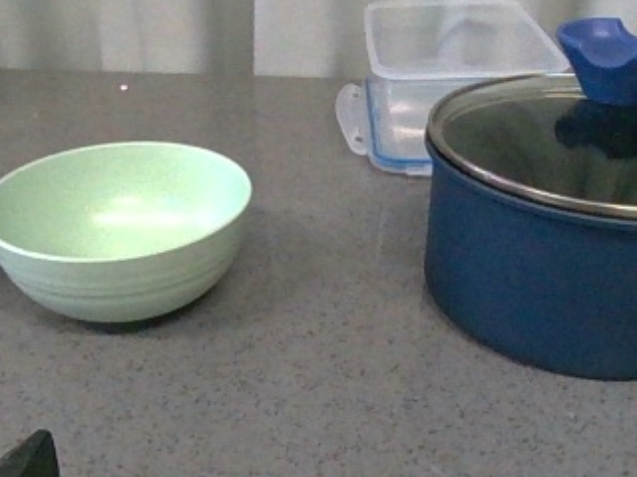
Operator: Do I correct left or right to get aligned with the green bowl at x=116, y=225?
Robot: left
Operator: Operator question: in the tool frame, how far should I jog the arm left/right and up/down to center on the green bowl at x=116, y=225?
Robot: left: 0.114m, down: 0.129m
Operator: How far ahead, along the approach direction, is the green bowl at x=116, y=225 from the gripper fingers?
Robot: 0.323m
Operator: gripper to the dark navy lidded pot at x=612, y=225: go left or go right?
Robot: right
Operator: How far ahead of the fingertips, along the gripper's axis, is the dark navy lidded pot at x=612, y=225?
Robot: 0.199m
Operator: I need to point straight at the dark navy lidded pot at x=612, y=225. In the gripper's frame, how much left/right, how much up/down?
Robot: right: 0.111m, down: 0.066m
